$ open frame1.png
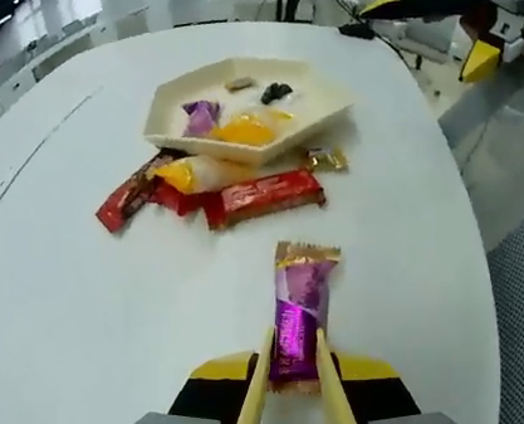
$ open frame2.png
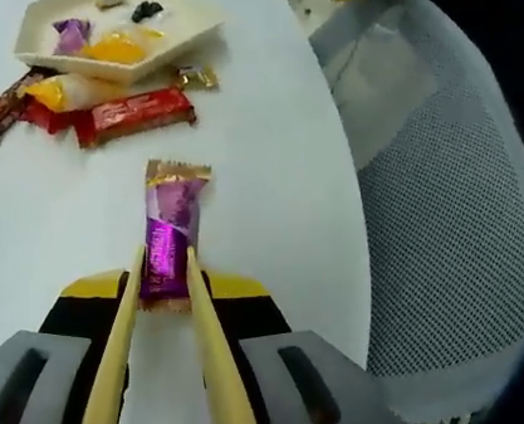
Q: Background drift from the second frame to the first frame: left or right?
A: right
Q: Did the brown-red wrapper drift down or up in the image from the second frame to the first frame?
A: down
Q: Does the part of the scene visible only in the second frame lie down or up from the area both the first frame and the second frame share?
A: down
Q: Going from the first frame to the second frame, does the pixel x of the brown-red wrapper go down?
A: yes
